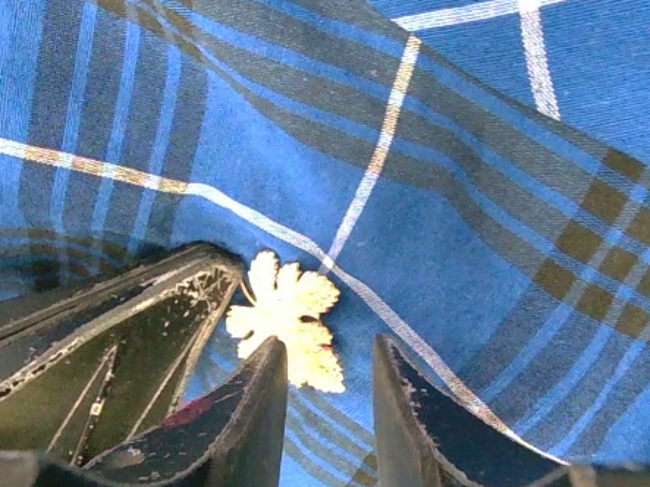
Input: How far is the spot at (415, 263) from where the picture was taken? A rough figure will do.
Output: 13 cm
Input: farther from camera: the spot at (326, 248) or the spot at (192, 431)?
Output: the spot at (326, 248)
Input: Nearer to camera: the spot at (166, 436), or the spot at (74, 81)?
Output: the spot at (166, 436)
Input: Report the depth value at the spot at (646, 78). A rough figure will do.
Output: 10 cm
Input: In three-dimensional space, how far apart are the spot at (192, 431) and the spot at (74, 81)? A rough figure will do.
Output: 9 cm
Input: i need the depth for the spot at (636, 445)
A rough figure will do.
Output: 13 cm
